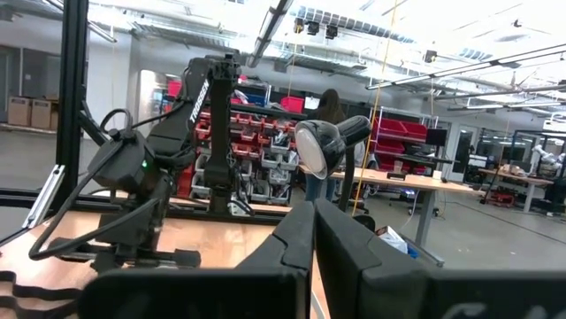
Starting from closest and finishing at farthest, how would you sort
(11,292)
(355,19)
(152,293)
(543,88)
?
(152,293)
(11,292)
(355,19)
(543,88)

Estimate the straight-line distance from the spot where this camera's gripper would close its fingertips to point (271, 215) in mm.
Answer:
707

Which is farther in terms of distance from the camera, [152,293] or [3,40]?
[3,40]

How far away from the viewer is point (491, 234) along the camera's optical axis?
388.6 centimetres

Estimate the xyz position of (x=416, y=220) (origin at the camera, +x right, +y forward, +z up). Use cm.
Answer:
(170.7, 366.3, -76.3)

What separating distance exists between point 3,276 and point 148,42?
5.119 metres

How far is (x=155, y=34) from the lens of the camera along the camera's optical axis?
4646mm

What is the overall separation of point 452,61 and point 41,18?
657.8cm

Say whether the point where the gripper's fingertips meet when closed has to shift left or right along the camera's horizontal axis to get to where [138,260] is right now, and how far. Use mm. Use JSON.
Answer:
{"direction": "left", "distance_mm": 209}

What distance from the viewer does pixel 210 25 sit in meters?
4.367

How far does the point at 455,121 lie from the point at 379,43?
2068mm

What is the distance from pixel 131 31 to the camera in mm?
4548

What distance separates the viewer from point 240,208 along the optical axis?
2.495 feet

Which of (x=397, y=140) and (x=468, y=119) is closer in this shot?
(x=397, y=140)

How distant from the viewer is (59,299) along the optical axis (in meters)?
0.372

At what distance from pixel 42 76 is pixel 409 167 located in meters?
5.630

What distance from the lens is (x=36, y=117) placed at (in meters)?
4.432

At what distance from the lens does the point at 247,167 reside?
7.557 feet

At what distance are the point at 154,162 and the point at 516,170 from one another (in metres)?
6.149

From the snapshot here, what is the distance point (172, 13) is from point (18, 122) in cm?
292.0

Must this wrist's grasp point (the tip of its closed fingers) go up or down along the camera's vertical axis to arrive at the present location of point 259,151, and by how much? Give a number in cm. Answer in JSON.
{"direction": "up", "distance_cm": 8.9}

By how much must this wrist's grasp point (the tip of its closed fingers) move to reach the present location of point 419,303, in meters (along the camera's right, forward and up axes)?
(0.007, -0.073, 0.000)

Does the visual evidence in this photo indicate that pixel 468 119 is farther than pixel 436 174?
Yes

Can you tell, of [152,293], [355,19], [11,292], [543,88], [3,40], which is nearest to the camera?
[152,293]

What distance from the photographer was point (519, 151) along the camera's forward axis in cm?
498.3

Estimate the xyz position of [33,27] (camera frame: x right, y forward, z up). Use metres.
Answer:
(-3.766, 4.252, 2.001)

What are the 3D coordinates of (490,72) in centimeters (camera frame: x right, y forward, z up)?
(364.5, 500.7, 156.3)
